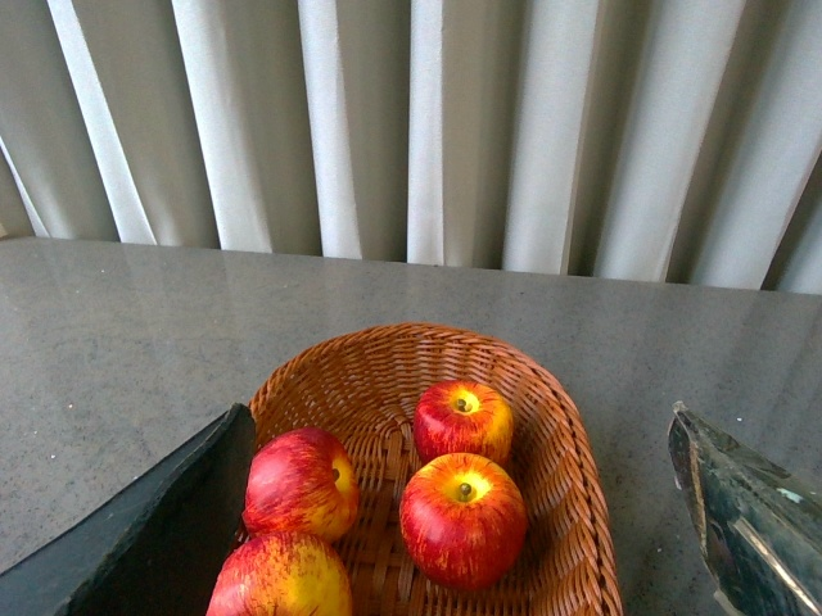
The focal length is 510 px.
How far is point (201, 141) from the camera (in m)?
0.642
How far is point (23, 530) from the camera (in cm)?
35.0
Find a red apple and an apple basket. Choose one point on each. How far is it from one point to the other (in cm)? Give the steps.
Red apple: pixel (464, 416), depth ≈ 33.3 cm
Apple basket: pixel (355, 385), depth ≈ 43.5 cm
Difference in the image plane ≈ 8.2 cm
Depth difference = 43.5 - 33.3 = 10.2 cm
Total distance = √(difference in the image plane² + depth difference²) = √(8.2² + 10.2²) = 13.1 cm
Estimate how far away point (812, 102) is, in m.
0.533
